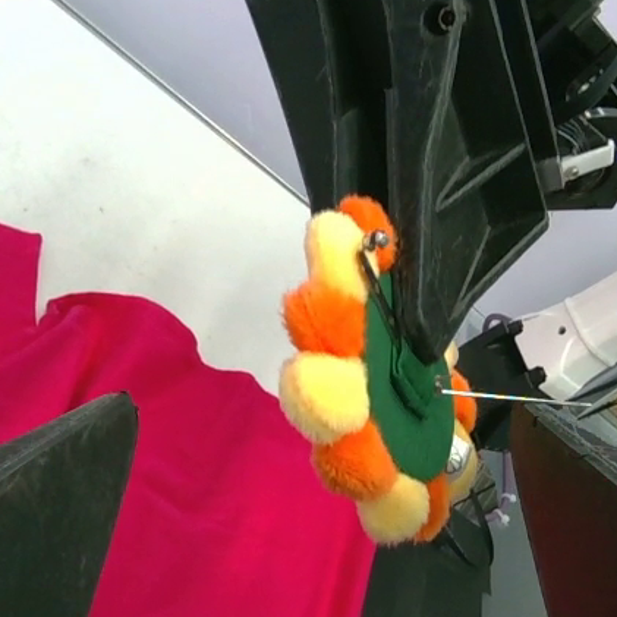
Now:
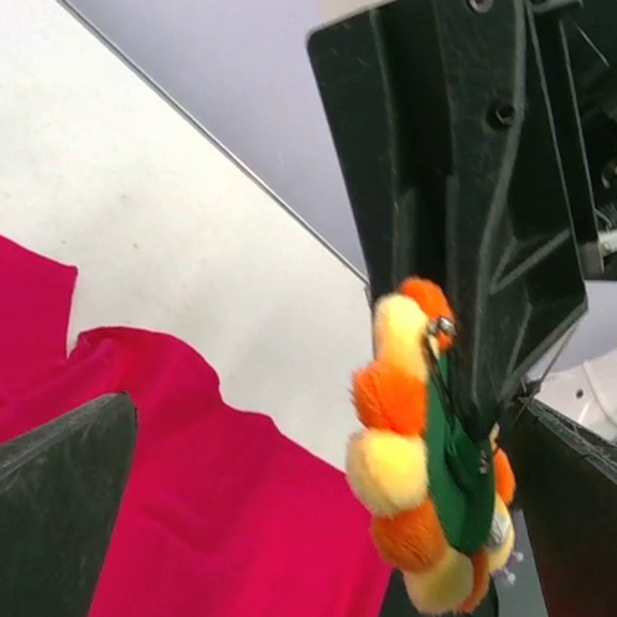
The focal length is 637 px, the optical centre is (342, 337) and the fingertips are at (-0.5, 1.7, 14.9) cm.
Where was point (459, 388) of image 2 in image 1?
[404, 309]
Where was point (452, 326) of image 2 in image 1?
[391, 241]
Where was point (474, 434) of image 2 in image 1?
[424, 356]
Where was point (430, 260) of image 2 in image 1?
[373, 180]
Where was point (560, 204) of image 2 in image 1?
[512, 116]
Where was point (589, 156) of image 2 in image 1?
[545, 67]
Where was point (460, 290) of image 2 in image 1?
[403, 207]
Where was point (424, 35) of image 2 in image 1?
out of view
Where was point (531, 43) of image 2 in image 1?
out of view
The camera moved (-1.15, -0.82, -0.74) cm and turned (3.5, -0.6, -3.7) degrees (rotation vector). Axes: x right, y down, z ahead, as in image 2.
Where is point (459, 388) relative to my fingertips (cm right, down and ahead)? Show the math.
In image 1: (404, 309)
Lens distortion: small
Without the rotation = (404, 309) rotated by (-3.5, 0.6, 3.7) degrees = (411, 352)
Parallax in x = 411 − 459 = -48 px
Pixels from centre = 411 − 342 = 69 px
Depth = (focal length × move right − pixels from centre × move ahead) / parallax = (637 × (-1.15) − 69 × (-0.74)) / (-48) = (-732.55 − (-51.06)) / (-48) = -681.49 / (-48) = 14.2 cm
Right of the camera = (x − centre x) × depth / focal length = (459 − 342) × 14.2 / 637 = 2.6 cm
Down from the camera = (y − centre y) × depth / focal length = (388 − 337) × 14.2 / 637 = 1.1 cm
From the fingertips = (right, down, depth) − fingertips = (2.6, 1.1, 14.2) − (-0.5, 1.7, 14.9) = (3.1, -0.6, -0.7) cm
Would closing now pinch that exact spot? maybe
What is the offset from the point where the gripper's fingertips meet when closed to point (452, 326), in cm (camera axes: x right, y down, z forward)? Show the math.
In image 1: (391, 241)
Lens distortion: small
Without the rotation = (391, 241) rotated by (-3.5, 0.6, 3.7) degrees = (402, 284)
Parallax in x = 402 − 452 = -50 px
Pixels from centre = 402 − 342 = 60 px
Depth = (focal length × move right − pixels from centre × move ahead) / parallax = (637 × (-1.15) − 60 × (-0.74)) / (-50) = (-732.55 − (-44.4)) / (-50) = -688.15 / (-50) = 13.8 cm
Right of the camera = (x − centre x) × depth / focal length = (452 − 342) × 13.8 / 637 = 2.4 cm
Down from the camera = (y − centre y) × depth / focal length = (326 − 337) × 13.8 / 637 = -0.2 cm
From the fingertips = (right, down, depth) − fingertips = (2.4, -0.2, 13.8) − (-0.5, 1.7, 14.9) = (2.9, -1.9, -1.1) cm
Would closing now pinch that exact spot? no
